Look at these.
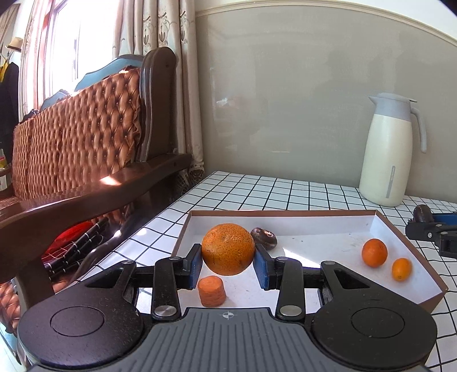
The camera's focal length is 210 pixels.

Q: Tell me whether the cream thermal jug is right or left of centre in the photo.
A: right
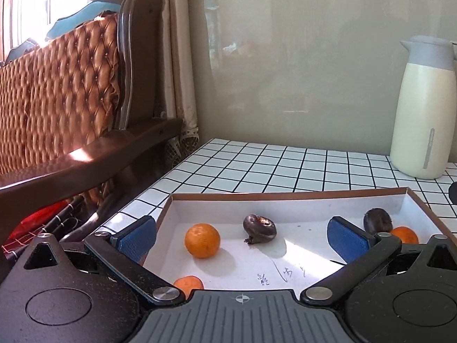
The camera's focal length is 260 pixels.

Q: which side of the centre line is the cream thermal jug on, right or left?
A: right
